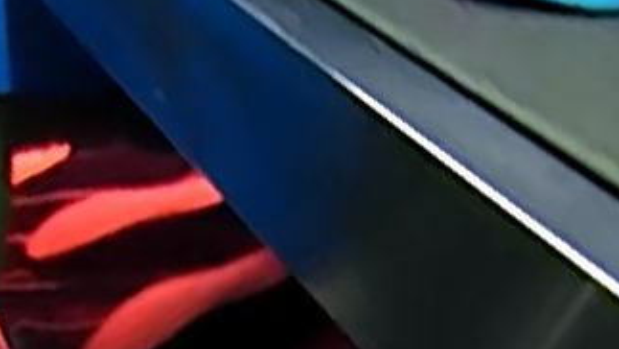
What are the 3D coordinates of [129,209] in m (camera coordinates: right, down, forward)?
(-0.167, 0.033, 1.273)

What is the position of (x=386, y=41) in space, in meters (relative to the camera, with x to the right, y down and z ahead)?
(0.032, -0.056, 0.583)

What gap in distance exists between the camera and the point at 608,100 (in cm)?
55.8

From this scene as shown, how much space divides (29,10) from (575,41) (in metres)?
0.42

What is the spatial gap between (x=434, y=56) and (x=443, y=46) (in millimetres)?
12

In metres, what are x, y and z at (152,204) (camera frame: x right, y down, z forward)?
(-0.145, 0.027, 1.269)

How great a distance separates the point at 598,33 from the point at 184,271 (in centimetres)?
60.1

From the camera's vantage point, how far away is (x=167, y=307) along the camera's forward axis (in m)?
1.15

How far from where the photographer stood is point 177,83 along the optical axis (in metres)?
0.67

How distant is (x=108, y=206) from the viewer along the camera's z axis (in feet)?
4.19

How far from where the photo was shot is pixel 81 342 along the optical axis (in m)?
1.17

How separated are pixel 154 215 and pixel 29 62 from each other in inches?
13.93

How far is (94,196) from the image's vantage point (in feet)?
4.18

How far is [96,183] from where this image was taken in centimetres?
132.7

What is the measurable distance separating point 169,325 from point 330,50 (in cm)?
62.2

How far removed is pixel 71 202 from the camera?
1.27m

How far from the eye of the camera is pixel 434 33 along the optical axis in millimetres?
612
